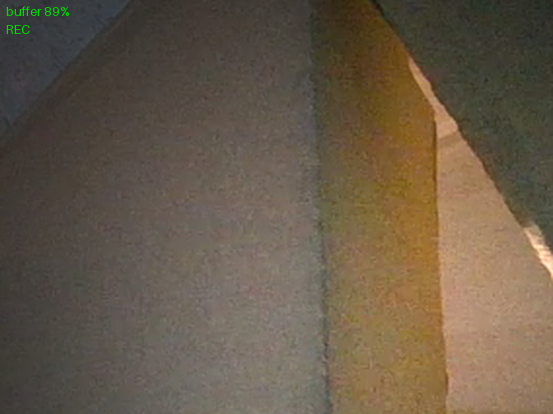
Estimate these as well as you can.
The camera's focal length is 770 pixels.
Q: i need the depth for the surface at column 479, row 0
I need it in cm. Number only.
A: 10.6
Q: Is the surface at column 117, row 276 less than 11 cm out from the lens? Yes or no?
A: No
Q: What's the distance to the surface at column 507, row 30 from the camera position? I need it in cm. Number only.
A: 10.8
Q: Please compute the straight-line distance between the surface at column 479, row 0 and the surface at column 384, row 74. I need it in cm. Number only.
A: 2.1
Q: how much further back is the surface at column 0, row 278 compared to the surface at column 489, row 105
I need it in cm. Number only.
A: 13.1
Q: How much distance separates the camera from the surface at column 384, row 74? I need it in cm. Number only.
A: 12.2
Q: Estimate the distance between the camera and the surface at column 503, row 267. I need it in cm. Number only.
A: 18.3
